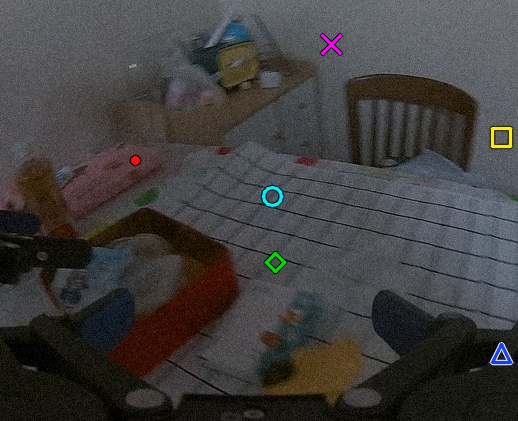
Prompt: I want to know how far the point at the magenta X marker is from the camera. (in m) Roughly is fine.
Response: 1.14

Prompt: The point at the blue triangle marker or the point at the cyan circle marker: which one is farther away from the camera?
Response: point at the cyan circle marker

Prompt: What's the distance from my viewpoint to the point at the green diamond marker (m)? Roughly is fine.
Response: 0.45

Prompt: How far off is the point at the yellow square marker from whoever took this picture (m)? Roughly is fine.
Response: 1.00

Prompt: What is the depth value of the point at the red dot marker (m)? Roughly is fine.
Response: 0.73

